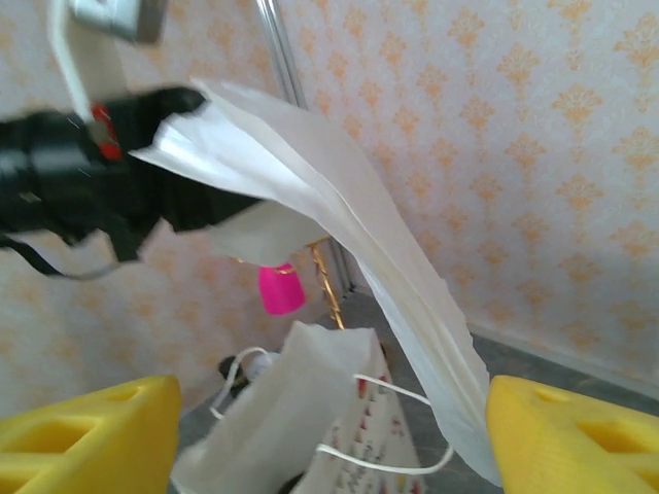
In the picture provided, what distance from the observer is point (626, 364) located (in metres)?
0.618

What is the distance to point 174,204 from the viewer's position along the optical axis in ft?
0.618

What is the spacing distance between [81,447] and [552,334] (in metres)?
0.773

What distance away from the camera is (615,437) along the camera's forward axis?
7.1 cm

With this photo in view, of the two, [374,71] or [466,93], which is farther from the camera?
[374,71]

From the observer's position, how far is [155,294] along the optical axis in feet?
2.597

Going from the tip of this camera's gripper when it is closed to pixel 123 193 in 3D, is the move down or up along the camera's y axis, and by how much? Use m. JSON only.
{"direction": "up", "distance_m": 0.055}

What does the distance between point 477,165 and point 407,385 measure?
1.288 ft

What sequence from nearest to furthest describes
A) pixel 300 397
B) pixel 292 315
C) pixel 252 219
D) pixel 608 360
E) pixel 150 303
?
1. pixel 252 219
2. pixel 300 397
3. pixel 608 360
4. pixel 150 303
5. pixel 292 315

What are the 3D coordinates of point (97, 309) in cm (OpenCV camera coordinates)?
(-43.1, 11.9, 72.7)

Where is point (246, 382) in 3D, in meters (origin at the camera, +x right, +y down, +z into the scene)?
(-0.159, 0.254, 0.735)

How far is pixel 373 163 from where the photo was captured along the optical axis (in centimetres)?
83.6

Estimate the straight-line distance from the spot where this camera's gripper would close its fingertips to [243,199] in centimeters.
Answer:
11.9

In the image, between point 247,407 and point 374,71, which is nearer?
point 247,407

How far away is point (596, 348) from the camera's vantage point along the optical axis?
645 millimetres

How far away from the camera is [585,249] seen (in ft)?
1.924

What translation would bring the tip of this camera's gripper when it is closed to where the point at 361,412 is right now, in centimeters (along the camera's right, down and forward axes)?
(2.6, 12.0, 27.5)

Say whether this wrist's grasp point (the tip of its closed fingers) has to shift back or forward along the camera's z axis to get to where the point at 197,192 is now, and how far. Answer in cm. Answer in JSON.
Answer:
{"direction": "forward", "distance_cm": 9.5}

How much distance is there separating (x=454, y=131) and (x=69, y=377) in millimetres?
799

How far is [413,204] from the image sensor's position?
0.807m

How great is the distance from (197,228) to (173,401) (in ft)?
0.387

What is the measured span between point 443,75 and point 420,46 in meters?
0.059

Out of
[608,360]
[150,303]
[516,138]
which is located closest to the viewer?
[516,138]

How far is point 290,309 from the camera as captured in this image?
746 mm

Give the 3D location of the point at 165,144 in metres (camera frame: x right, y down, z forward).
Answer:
(-0.070, -0.041, 0.165)

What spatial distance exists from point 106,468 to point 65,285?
758 mm
